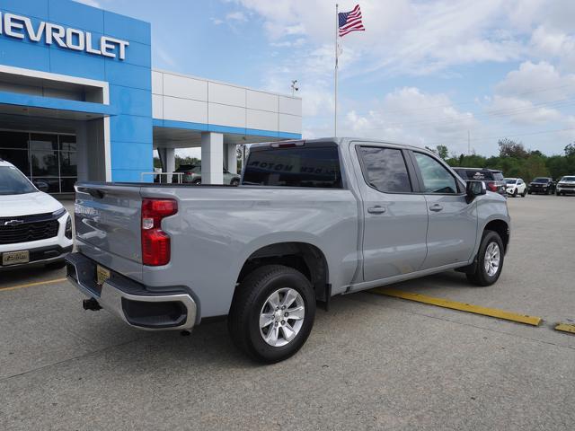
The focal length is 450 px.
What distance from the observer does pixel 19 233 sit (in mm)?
5859

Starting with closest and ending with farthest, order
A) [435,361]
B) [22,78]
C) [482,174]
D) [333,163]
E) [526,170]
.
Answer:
[435,361], [333,163], [22,78], [482,174], [526,170]

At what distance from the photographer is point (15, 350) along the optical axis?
3.81 metres

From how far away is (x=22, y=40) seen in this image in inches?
678

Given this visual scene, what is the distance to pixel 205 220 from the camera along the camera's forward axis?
3166mm

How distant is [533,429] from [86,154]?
2189cm

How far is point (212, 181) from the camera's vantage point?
84.2 feet

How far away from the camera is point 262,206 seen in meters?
3.50

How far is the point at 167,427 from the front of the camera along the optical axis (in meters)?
2.72

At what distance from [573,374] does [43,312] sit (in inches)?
197

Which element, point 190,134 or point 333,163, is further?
point 190,134

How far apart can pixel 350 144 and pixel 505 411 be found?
262 centimetres

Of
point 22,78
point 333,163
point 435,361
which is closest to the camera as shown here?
point 435,361

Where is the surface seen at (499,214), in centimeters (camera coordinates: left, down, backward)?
(-293, -2, -625)

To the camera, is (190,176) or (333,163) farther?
(190,176)

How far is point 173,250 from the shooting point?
306 cm

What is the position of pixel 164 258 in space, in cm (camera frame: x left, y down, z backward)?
(83, 29, -306)

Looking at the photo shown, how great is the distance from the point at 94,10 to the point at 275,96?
41.1 ft

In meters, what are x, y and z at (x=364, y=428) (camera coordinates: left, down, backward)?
(-0.47, 1.29, -2.73)

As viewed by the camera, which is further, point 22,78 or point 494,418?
point 22,78

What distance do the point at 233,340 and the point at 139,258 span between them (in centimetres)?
101

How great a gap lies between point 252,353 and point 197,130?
23619mm

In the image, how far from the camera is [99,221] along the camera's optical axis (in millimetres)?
3684
